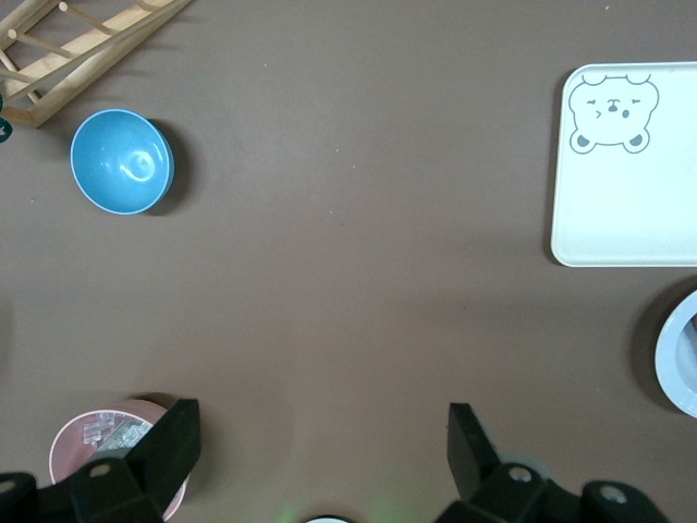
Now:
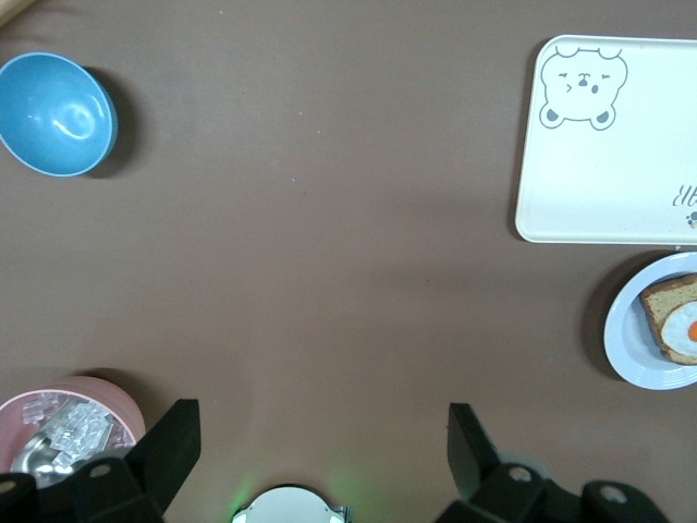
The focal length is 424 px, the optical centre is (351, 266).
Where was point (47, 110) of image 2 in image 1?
[116, 157]
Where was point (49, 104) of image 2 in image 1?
[118, 152]
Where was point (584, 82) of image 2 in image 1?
[613, 107]
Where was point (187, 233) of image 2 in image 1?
[234, 264]
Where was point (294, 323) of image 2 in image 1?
[333, 349]
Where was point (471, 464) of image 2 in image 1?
on the gripper
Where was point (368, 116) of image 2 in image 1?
[401, 149]
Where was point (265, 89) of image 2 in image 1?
[304, 130]
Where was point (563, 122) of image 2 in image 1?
[595, 147]
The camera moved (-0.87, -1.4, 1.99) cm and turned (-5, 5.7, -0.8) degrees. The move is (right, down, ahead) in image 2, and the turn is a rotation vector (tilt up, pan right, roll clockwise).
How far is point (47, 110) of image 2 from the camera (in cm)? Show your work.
Match in image 1: (116, 157)
Lens distortion: small
Corrected for the turn = (116, 157) rotated by (5, -5.7, 0.8) degrees = (52, 104)
Parallax in y = 104 - 110 = -6 px, too small to triangulate
Depth: about 51.1 cm
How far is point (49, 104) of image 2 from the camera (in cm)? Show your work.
Match in image 1: (118, 152)
Lens distortion: small
Corrected for the turn = (118, 152) rotated by (5, -5.7, 0.8) degrees = (54, 98)
Parallax in y = 98 - 104 = -6 px, too small to triangulate
Depth: about 50.9 cm
